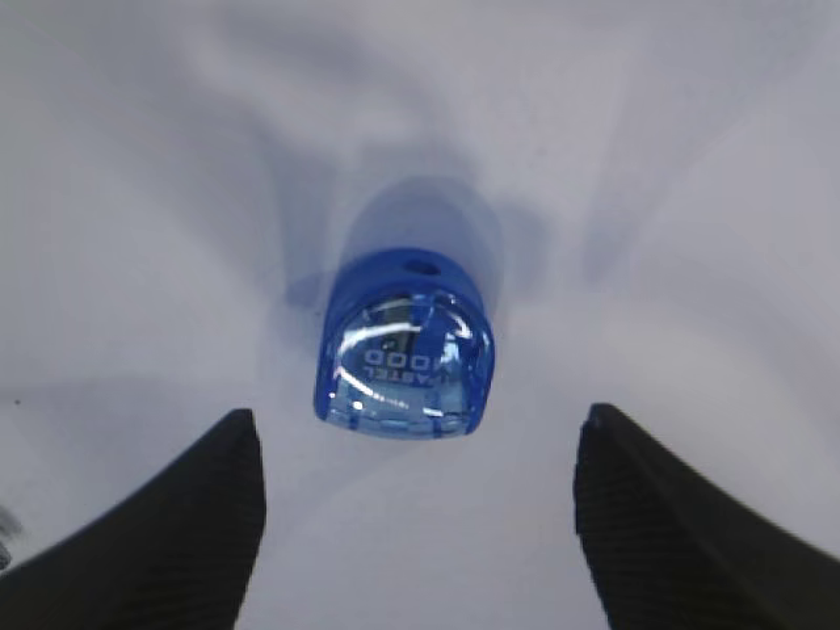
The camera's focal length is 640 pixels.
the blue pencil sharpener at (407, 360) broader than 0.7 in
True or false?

True.

